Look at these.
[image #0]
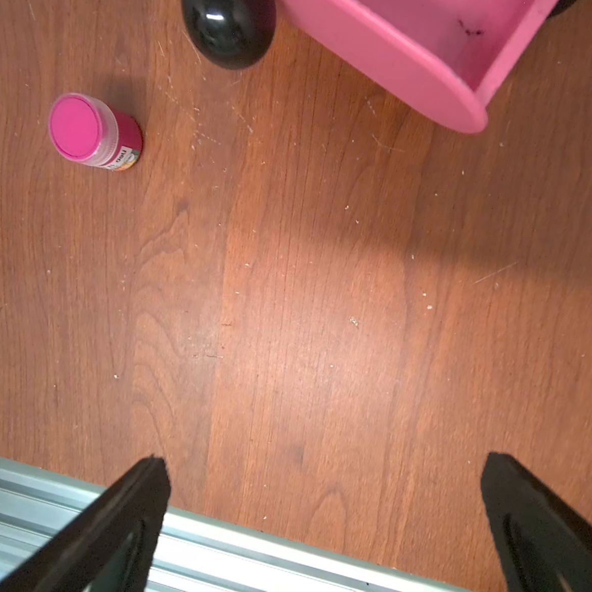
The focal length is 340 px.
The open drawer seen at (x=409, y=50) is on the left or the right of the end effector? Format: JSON {"result": "right"}
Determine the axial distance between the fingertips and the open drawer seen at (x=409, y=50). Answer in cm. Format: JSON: {"result_cm": 4.2}
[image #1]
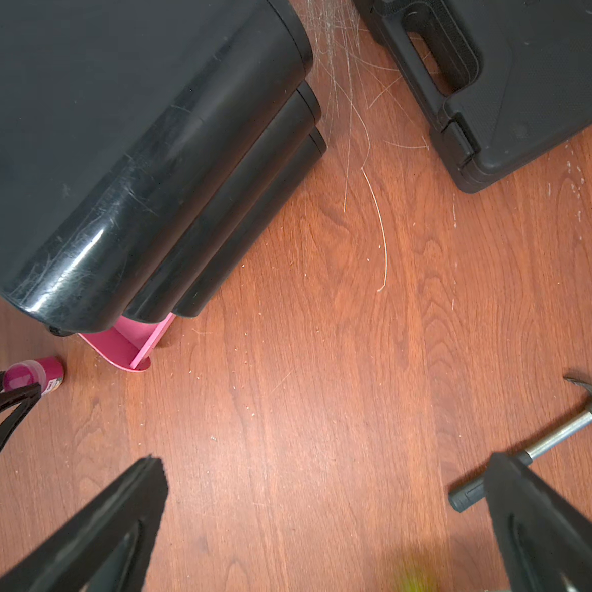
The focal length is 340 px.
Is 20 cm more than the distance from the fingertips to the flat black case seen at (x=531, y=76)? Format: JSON {"result": false}
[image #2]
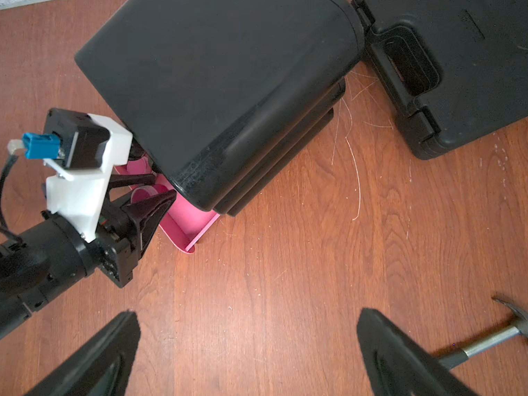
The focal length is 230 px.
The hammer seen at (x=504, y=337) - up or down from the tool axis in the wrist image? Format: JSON {"result": "down"}
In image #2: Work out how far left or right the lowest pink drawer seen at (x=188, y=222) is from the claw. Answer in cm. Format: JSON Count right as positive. {"right_cm": -9.8}
